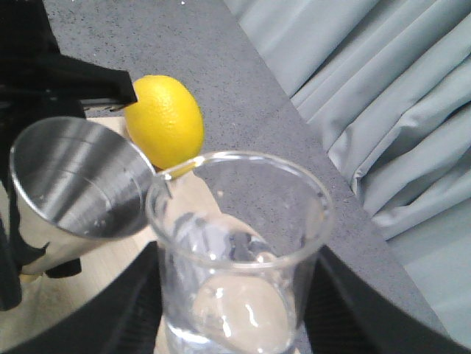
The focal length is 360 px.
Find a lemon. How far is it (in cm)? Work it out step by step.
Position in the image: (164, 122)
Endpoints: (130, 134), (196, 103)
Apparent size = √((196 − 130)² + (134 − 103)²) = 73 px
Actual size ≈ 6.1 cm
Depth = focal length × actual size / apparent size = 360 × 6.1 / 73 = 30.1 cm
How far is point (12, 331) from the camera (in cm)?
19.8
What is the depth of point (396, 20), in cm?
50.5
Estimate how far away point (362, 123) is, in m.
0.565
